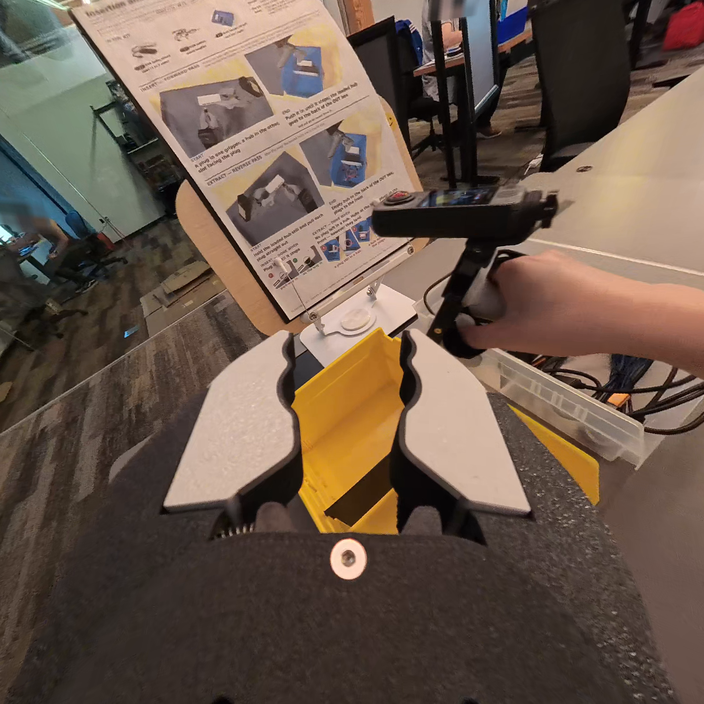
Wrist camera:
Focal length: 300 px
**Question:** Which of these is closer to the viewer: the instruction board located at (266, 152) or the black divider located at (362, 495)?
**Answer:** Between the instruction board located at (266, 152) and the black divider located at (362, 495), the one that comes first in depth is the black divider.

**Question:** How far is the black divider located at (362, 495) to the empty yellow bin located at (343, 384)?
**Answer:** A string stretched from the black divider located at (362, 495) to the empty yellow bin located at (343, 384) would measure 15.4 cm.

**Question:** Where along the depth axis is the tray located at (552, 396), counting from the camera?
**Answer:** From where the picture was taken, the tray located at (552, 396) is about 31.8 cm away.

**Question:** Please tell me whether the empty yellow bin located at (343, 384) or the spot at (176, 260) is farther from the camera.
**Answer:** Measured from the camera, the farther of the empty yellow bin located at (343, 384) and the spot at (176, 260) is the spot at (176, 260).

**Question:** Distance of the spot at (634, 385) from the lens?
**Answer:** Looking through the camera, the spot at (634, 385) is about 36.3 cm away.

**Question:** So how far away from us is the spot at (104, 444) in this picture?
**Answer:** In camera coordinates, the spot at (104, 444) has a depth of 179.6 cm.

